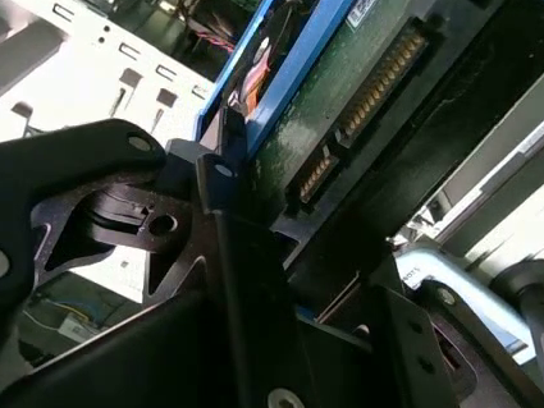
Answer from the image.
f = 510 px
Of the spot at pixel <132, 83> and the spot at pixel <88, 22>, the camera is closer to the spot at pixel <88, 22>.
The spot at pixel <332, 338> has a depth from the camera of 9.6 centimeters.
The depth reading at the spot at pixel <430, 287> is 12.9 centimeters.
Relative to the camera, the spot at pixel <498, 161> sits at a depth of 30.5 centimeters.
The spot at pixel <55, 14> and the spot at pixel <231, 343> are 23.6 centimeters apart.
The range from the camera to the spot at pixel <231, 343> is 7.3 centimeters.
